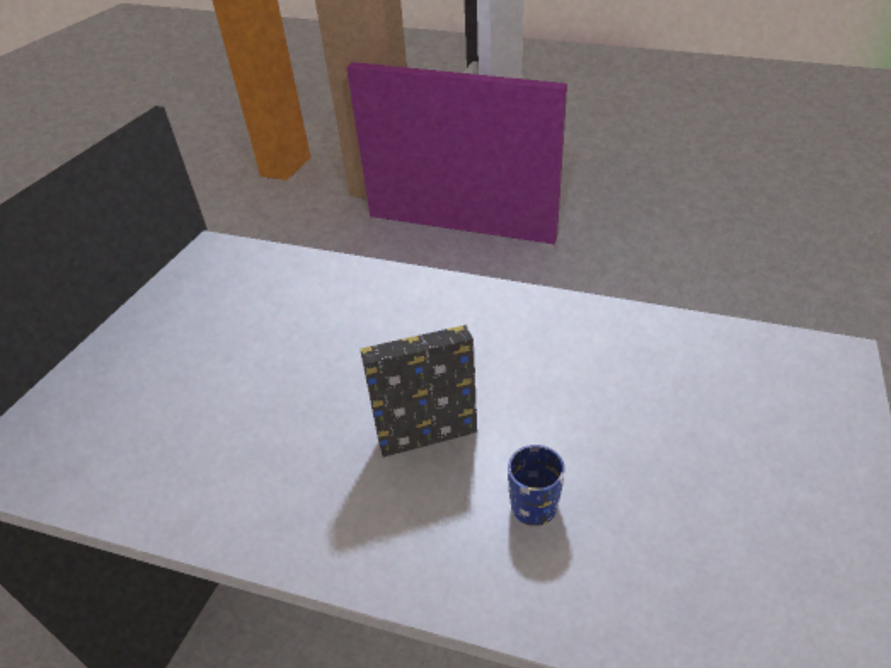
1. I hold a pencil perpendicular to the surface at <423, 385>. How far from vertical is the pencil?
Roughly 90 deg
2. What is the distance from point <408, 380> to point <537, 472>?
Roughly 0.227 m
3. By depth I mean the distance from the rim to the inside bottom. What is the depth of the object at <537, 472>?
Roughly 0.087 m
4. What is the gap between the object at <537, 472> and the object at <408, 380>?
Roughly 0.123 m
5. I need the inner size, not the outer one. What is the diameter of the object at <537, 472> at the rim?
Roughly 0.069 m
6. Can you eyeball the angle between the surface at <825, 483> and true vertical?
Roughly 90 deg
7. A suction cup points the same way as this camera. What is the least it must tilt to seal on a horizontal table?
Roughly 49 deg
